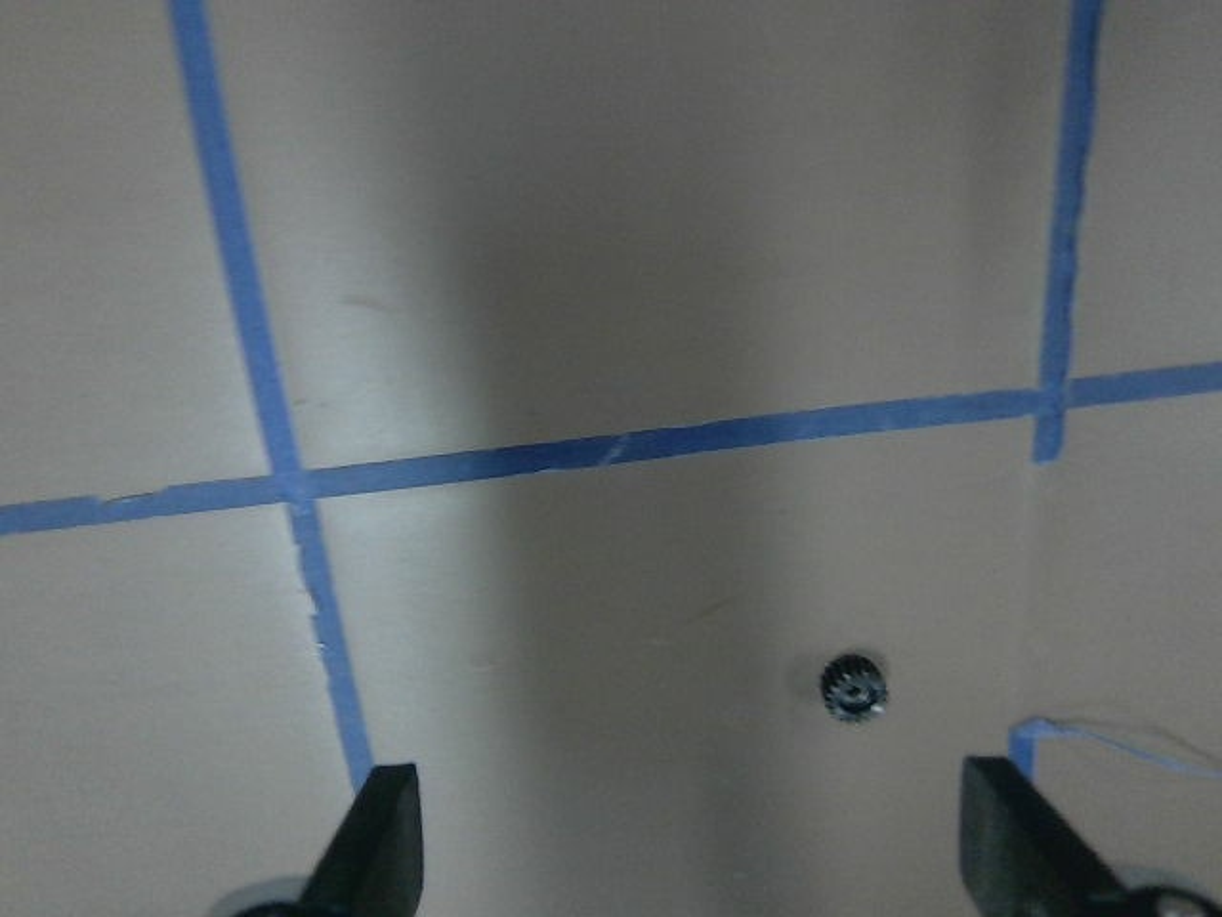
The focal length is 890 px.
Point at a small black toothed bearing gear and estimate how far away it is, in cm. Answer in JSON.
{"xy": [854, 688], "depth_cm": 31.2}
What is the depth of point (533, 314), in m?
0.269
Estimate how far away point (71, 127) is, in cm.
24.9
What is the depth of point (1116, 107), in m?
0.254
